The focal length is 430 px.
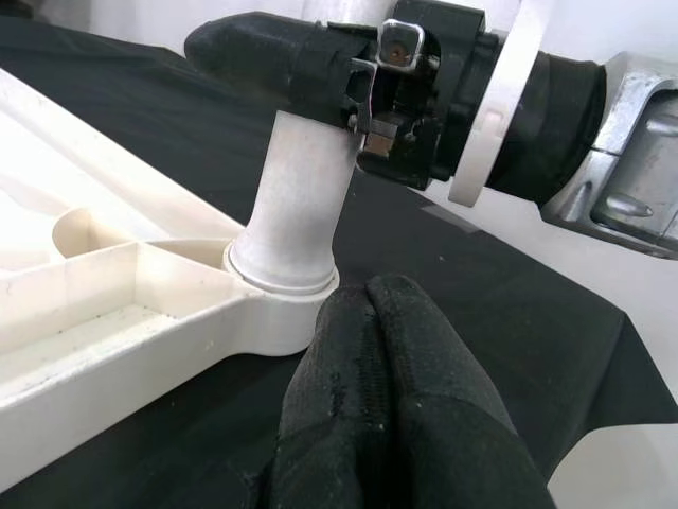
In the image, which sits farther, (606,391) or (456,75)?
(606,391)

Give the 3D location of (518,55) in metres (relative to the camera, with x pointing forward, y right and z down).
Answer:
(0.115, 0.048, -0.055)

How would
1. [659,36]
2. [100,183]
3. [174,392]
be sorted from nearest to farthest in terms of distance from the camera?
[174,392], [100,183], [659,36]

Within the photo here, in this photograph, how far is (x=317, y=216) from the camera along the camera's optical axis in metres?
0.177

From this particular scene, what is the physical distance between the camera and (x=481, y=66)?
0.123 meters

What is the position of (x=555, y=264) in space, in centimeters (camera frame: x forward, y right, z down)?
(50.3, 25.1, 0.7)

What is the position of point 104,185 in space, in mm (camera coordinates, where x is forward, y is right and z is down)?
(253, -140, -43)

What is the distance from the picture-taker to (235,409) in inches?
7.14

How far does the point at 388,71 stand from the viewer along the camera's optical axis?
0.415 ft

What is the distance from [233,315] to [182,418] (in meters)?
0.044

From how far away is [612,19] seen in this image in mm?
429

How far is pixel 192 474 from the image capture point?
0.499ft

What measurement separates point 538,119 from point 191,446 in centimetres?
16.3

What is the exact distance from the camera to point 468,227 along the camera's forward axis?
0.476 meters

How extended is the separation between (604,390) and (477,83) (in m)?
0.274

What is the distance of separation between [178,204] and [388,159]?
0.446ft

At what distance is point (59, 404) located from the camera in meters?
0.123

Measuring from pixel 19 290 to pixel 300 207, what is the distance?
0.104 metres

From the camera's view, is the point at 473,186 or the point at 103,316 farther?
the point at 103,316

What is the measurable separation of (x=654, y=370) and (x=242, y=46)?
387 millimetres

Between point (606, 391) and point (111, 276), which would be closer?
point (111, 276)

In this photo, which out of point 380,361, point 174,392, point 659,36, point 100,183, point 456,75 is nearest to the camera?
point 380,361

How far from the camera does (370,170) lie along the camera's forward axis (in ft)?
0.505
